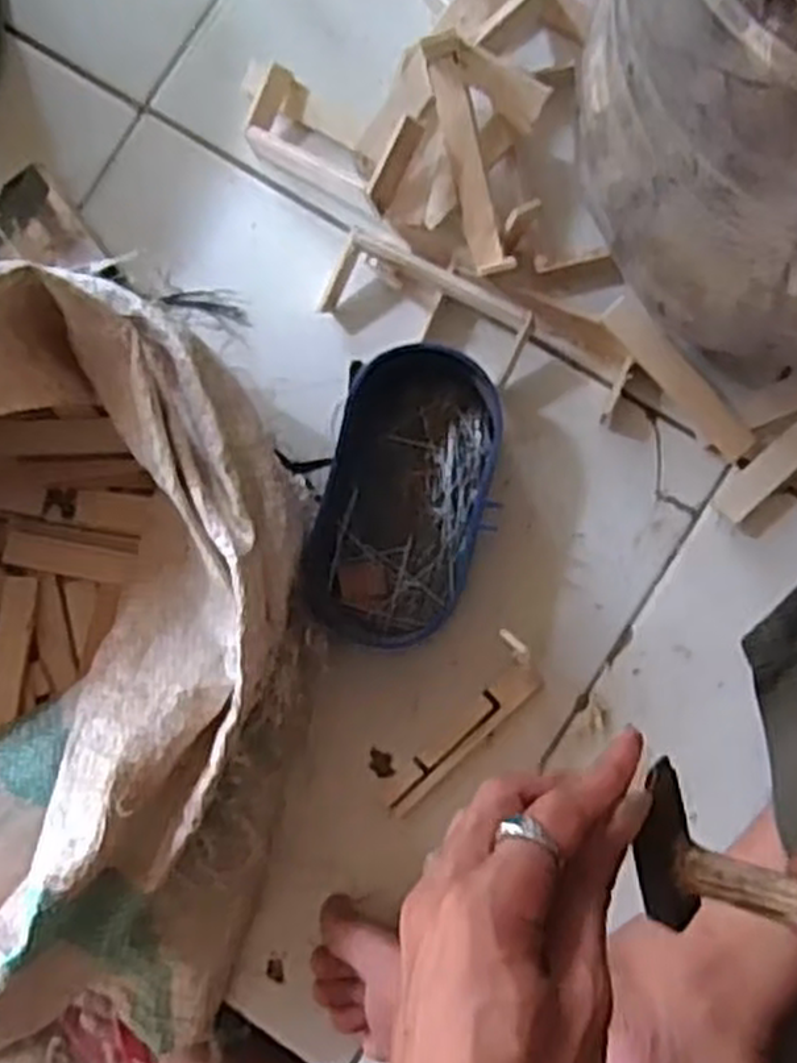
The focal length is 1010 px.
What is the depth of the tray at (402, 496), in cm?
54.6
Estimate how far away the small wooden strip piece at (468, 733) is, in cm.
54.7
